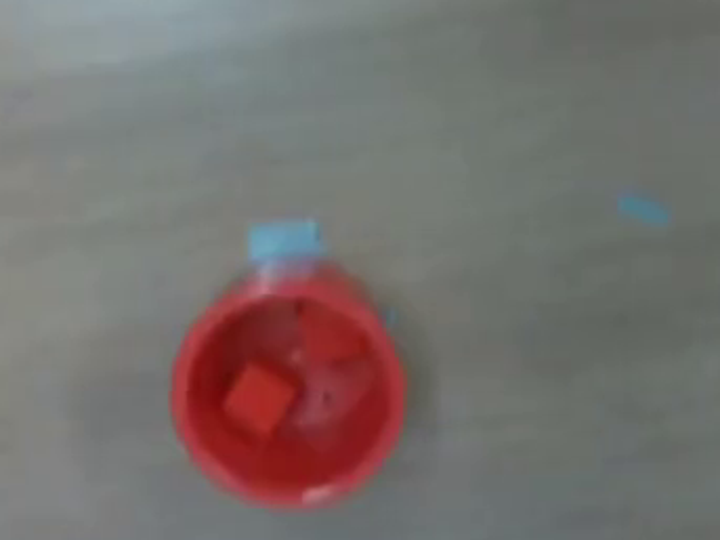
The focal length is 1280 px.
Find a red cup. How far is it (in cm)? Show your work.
Pixel: (286, 375)
Opposite edges: (224, 294), (353, 488)
Size in pixels = sqrt((353 - 224)^2 + (488 - 294)^2) = 233 px
Actual size ≈ 9.8 cm
Depth = focal length * actual size / size in pixels = 1280 * 9.8 / 233 = 53.8 cm
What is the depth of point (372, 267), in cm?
58.2
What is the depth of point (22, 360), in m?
0.594
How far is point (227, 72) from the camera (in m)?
0.561
